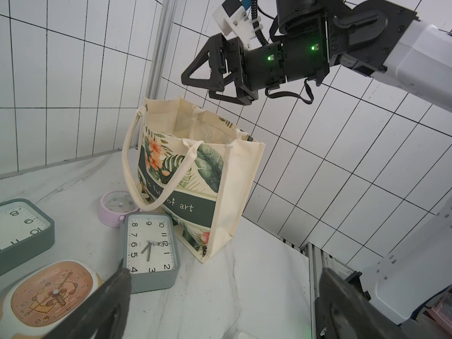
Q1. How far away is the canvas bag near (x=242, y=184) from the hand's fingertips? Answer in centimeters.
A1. About 32.9 centimeters.

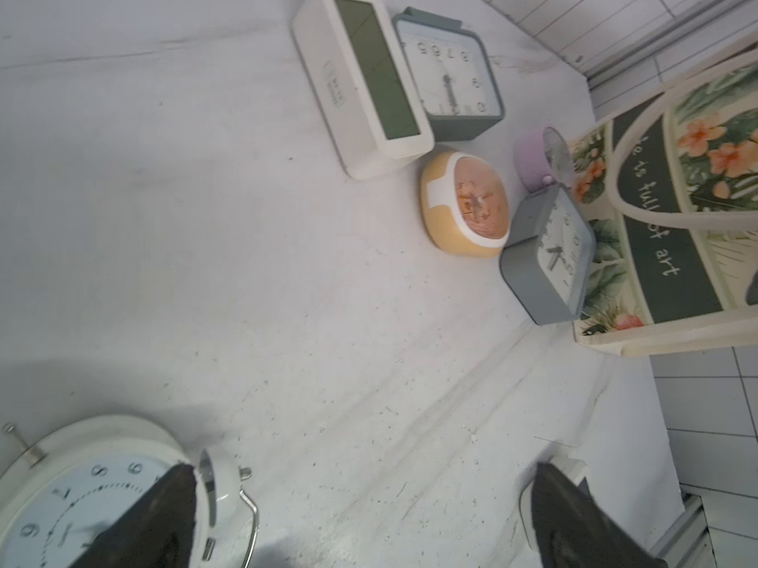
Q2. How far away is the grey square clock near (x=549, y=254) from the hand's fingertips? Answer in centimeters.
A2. About 38.8 centimeters.

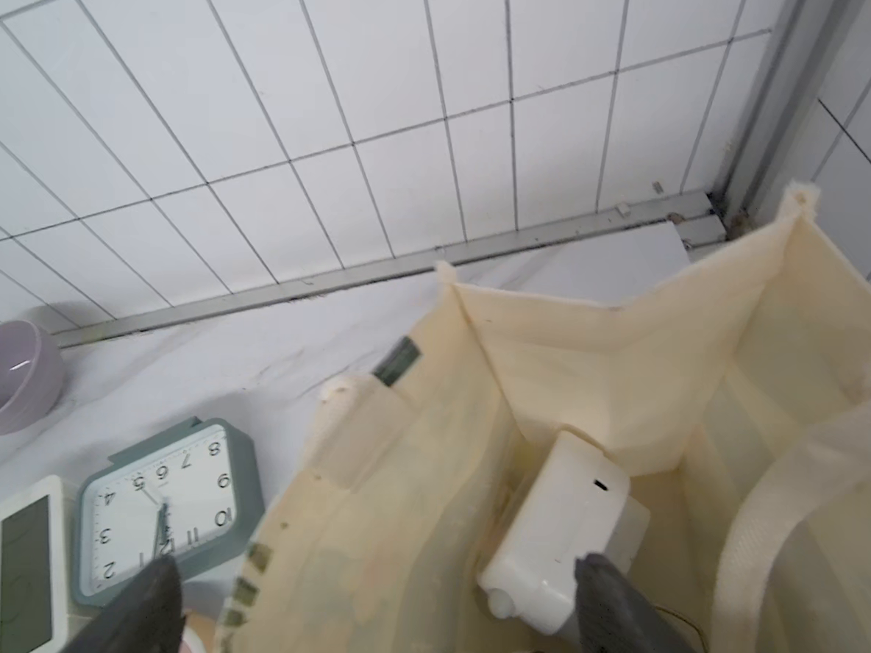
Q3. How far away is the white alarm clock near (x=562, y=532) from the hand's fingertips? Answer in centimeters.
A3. About 16.9 centimeters.

